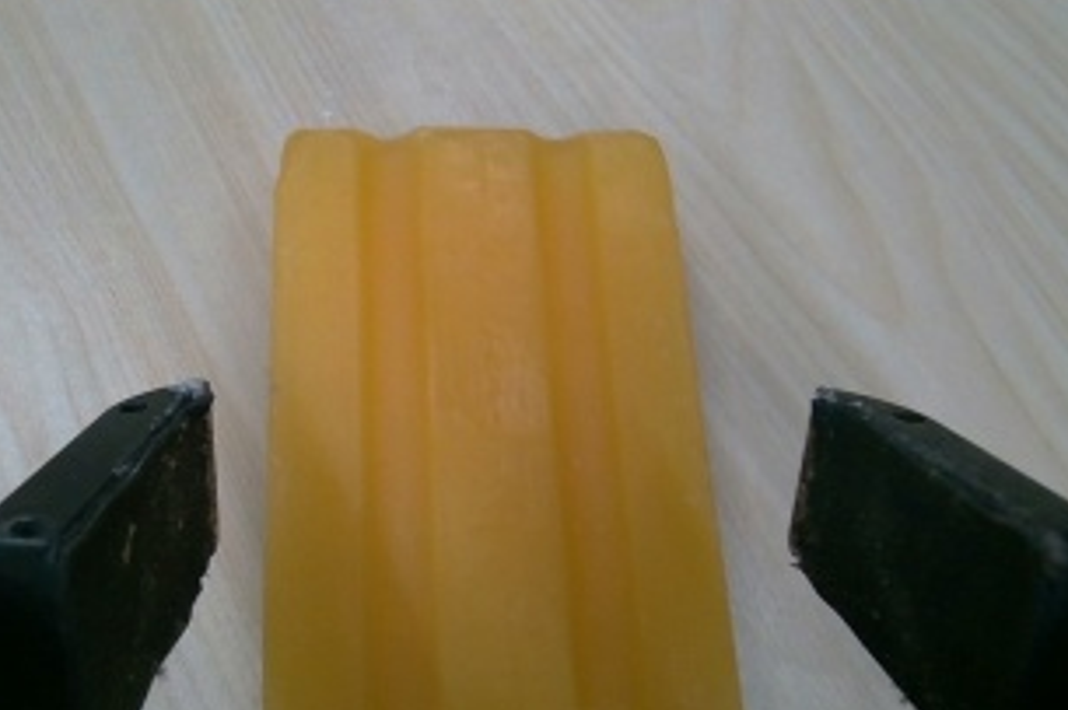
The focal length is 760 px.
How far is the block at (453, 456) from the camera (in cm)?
12.3
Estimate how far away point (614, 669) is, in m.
0.116
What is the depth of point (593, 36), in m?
0.178
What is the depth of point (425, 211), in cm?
13.4
